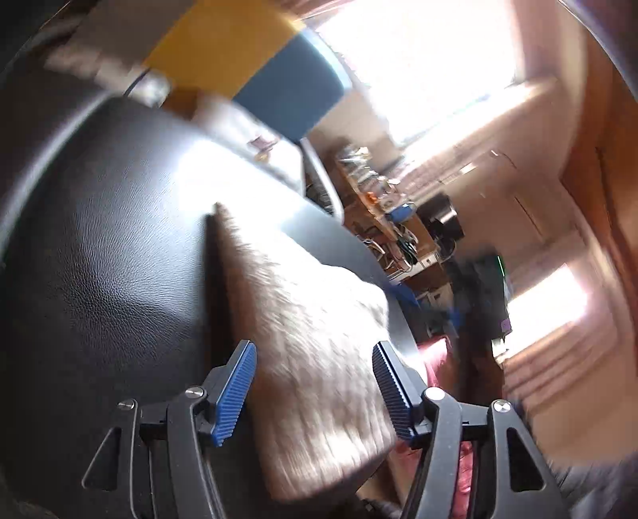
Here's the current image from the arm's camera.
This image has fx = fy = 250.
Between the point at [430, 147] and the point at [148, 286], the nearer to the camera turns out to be the point at [148, 286].
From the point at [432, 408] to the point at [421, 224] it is 2.45 m.
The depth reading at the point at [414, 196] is 1.76 m.
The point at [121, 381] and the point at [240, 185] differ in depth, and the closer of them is the point at [121, 381].
